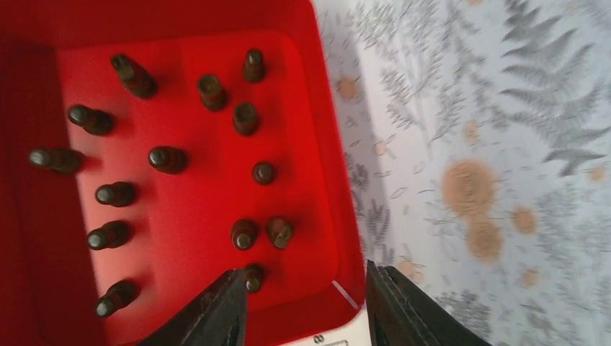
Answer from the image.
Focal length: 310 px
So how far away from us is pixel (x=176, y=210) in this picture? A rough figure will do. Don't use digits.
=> Twenty centimetres.
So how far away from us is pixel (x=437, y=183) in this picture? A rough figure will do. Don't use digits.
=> Twenty-three centimetres.
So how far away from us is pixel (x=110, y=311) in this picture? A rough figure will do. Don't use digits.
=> Sixteen centimetres.
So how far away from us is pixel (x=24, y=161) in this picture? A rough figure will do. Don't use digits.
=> Eighteen centimetres.
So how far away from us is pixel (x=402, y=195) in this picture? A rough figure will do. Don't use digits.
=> Twenty-three centimetres.
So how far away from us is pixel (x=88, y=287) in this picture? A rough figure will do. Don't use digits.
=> Nineteen centimetres.
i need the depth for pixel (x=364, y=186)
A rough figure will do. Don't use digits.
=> Twenty-two centimetres.
